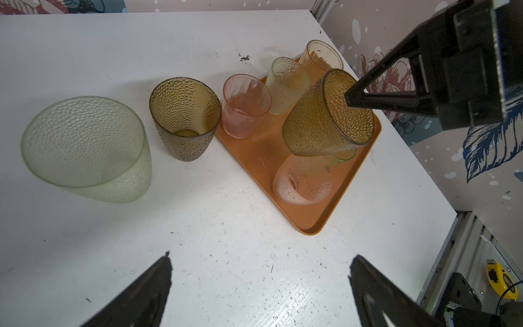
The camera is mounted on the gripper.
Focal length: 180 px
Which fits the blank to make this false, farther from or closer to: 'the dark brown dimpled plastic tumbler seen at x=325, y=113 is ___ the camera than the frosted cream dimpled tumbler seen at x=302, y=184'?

Farther from

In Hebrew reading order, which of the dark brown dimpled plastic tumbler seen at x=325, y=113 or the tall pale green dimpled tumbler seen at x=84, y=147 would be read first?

The dark brown dimpled plastic tumbler

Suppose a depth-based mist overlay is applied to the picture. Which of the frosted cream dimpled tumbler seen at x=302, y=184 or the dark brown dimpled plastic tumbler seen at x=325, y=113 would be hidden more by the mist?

The frosted cream dimpled tumbler

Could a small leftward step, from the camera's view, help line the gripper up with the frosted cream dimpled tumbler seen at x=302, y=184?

No

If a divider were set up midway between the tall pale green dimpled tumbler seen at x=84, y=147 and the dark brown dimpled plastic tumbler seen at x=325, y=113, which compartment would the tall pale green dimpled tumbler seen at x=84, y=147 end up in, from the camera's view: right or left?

Left

